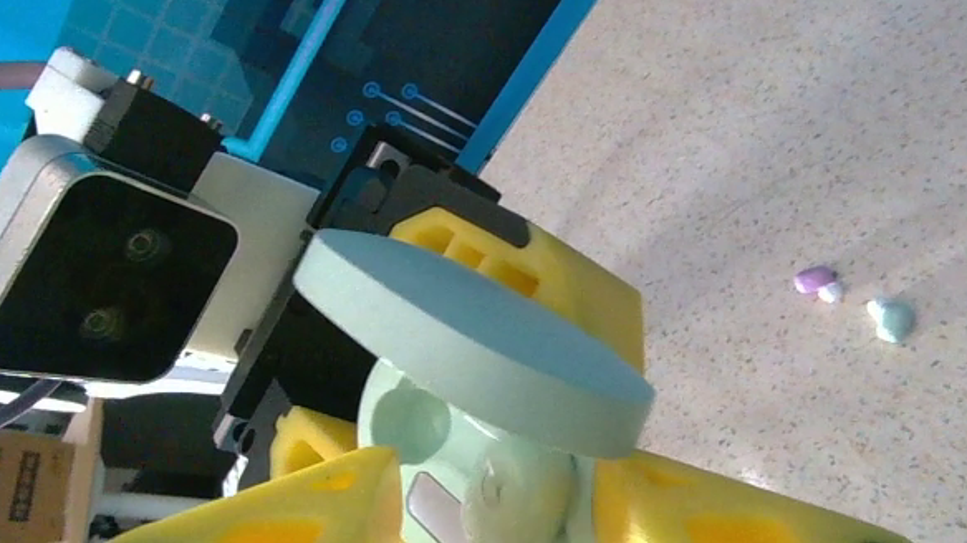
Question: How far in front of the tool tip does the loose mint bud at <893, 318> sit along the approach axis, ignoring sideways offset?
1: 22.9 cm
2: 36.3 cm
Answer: 1

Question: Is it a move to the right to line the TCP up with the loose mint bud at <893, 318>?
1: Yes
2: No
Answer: 1

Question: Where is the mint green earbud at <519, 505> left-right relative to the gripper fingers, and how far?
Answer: Right 0.3 cm.

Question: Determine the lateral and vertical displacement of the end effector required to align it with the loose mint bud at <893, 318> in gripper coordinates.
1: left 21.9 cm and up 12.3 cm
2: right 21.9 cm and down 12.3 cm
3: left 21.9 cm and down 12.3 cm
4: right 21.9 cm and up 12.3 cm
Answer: 2

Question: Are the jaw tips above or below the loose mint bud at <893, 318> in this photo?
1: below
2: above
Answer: 1

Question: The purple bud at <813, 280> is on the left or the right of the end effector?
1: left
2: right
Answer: 2

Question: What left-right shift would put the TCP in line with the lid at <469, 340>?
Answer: Left 0.4 cm.

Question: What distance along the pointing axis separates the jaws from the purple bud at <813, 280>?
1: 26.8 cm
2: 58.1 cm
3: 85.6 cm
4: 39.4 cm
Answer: 1

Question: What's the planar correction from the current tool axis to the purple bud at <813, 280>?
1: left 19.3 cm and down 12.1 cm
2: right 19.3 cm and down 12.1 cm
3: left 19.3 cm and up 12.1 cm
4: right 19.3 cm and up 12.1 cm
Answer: 2

